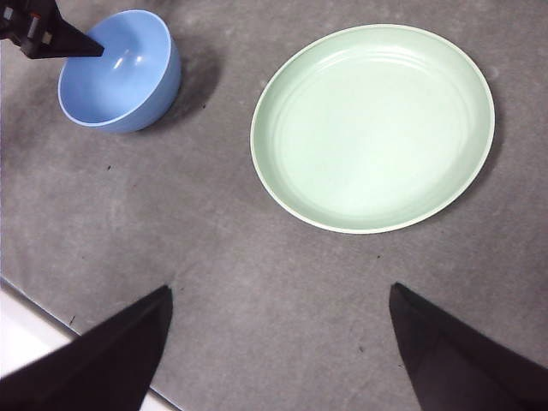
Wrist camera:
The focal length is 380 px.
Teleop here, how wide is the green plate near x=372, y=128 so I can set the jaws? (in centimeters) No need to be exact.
Somewhere near 20 cm.
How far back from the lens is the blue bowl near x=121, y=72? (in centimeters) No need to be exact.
45 cm, roughly.
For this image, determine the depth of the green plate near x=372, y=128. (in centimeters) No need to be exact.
Approximately 35 cm.
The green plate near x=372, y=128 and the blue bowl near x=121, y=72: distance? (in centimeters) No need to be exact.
It's about 30 cm.
